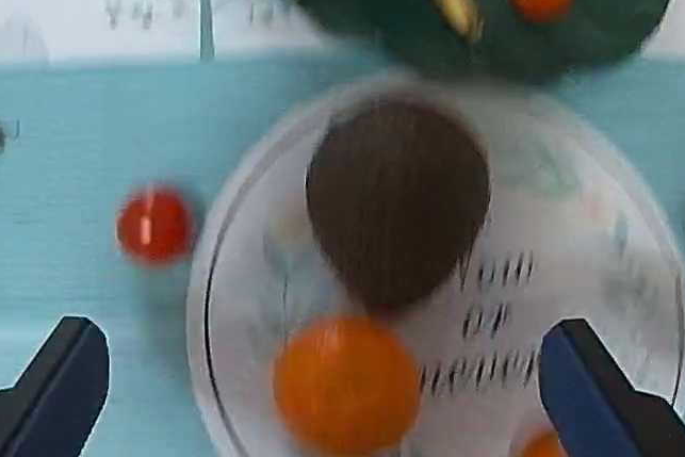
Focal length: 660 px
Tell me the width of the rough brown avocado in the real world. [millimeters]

About 61 mm.

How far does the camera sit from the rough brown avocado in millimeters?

It's about 195 mm away.

